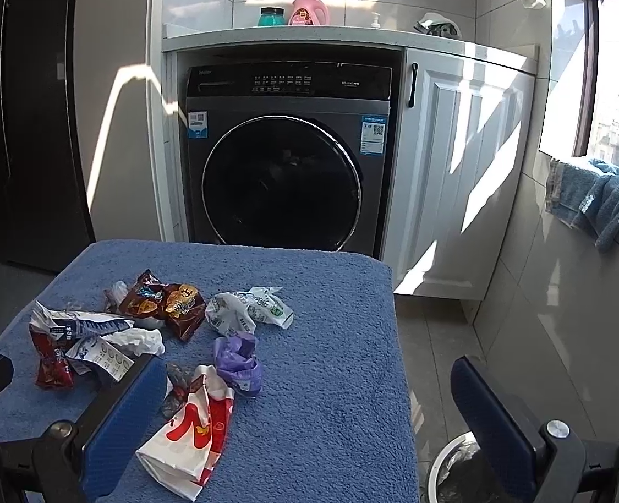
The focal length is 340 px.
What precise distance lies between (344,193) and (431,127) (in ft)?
1.040

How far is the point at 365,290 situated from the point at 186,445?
0.348 metres

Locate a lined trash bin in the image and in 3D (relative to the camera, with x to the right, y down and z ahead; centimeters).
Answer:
[466, 495], at (32.6, 49.9, 50.9)

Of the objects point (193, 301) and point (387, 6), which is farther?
point (387, 6)

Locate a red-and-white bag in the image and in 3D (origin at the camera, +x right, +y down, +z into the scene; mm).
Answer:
(191,439), at (-109, 172, 263)

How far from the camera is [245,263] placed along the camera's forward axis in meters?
0.577

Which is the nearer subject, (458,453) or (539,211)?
(458,453)

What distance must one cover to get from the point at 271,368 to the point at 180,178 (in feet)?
2.795

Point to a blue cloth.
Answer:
(601,197)

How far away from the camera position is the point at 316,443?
290mm

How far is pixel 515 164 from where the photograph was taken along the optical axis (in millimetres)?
865

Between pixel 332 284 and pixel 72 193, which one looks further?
pixel 72 193

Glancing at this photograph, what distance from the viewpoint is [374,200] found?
95.7cm

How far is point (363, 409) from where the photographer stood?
325mm

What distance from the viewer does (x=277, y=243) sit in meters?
1.045

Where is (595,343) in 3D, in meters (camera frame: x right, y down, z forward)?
(0.568, 0.177, 0.473)

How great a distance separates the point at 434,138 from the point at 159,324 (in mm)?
836

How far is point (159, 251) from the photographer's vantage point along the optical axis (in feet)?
1.972

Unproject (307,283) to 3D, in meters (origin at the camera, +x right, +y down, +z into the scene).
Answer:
(-0.003, 0.051, 0.531)

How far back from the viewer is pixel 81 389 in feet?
1.017
